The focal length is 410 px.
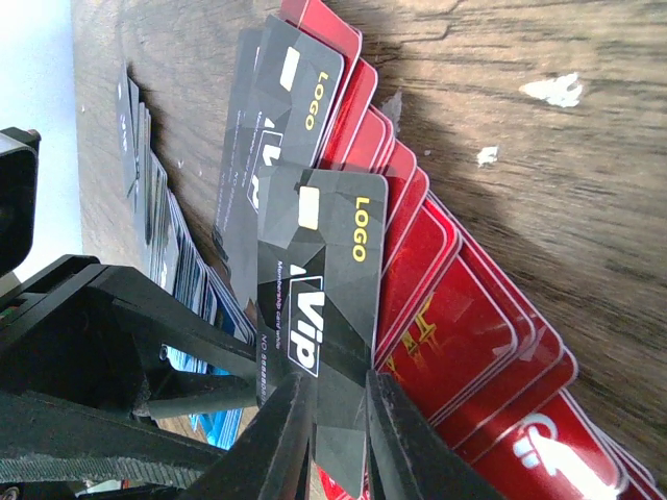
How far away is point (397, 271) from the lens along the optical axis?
0.298 ft

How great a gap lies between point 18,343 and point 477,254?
0.13m

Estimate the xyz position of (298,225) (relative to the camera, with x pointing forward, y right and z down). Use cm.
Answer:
(11.4, -0.9, -0.7)

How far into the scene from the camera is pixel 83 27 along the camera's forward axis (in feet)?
1.27

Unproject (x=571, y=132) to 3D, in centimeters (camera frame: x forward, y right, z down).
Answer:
(7.0, 4.2, -2.0)

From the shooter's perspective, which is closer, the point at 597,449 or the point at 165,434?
the point at 597,449

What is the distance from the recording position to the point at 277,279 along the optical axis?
0.12 m

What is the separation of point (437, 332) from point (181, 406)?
0.12m

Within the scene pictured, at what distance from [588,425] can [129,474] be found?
0.11m

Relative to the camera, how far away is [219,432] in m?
0.20

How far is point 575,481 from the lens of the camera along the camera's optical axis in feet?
0.21

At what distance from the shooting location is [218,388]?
15.8 cm

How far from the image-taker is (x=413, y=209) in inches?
3.40

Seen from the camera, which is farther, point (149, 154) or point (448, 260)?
point (149, 154)

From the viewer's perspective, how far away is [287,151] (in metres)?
0.12

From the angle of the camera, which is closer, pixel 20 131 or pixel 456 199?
pixel 456 199

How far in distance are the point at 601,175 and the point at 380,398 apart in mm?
56

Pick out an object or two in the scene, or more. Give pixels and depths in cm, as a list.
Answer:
- glossy black plastic VIP card (318, 271): 10.9 cm
